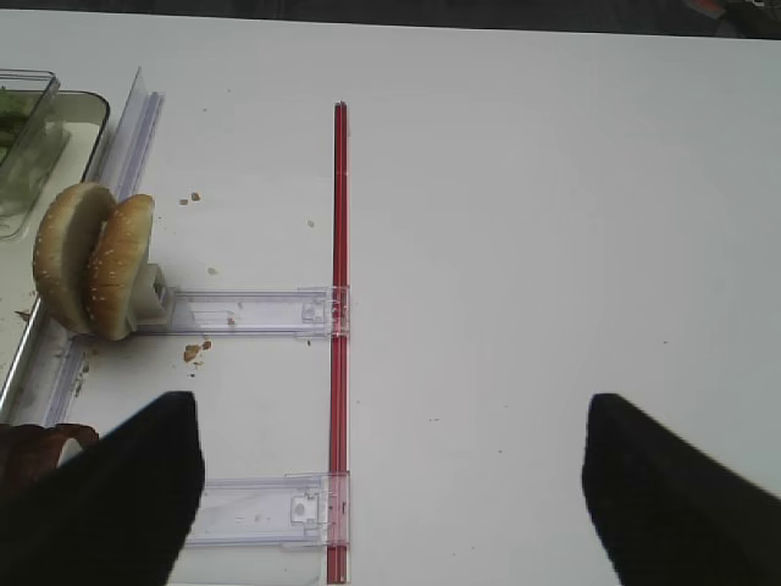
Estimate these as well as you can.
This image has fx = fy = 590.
the move, not forward, that aims the claw at the dark reddish-brown ridged meat patties near (38,447)?
A) right by 17 cm and down by 10 cm
B) left by 17 cm and down by 10 cm
C) left by 17 cm and up by 10 cm
D) right by 17 cm and up by 10 cm
Answer: B)
Tool tip moves 6.5 cm along its heading. Still short of the dark reddish-brown ridged meat patties near (38,447) afterwards?
A) No
B) Yes
Answer: B)
how far forward must the claw go to be level with the thin red strip near (338,307)
A) 28 cm
B) 16 cm
Answer: A)
L/R offset to the thin red strip near (338,307) from the tips?
A) right by 4 cm
B) left by 4 cm
Answer: B)
